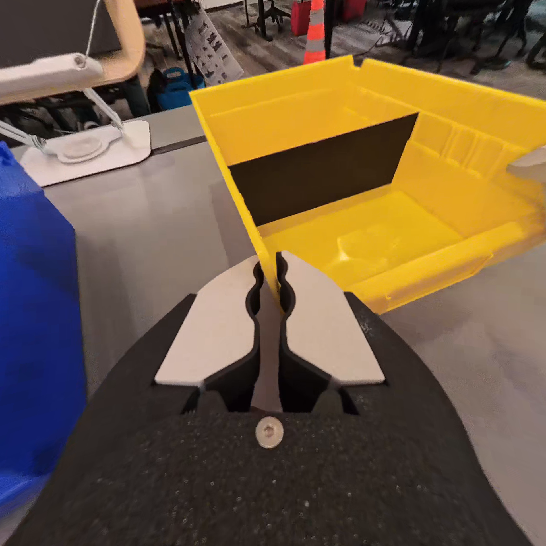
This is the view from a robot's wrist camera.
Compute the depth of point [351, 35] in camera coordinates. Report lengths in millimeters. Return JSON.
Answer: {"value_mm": 2992}
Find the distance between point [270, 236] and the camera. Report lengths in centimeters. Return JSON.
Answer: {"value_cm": 25.0}
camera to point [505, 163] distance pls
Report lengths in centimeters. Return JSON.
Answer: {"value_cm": 17.6}
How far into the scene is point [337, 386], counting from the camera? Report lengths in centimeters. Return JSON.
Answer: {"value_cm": 6.2}
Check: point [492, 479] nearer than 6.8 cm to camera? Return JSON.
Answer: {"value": false}
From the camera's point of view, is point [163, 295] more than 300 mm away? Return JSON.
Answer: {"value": false}
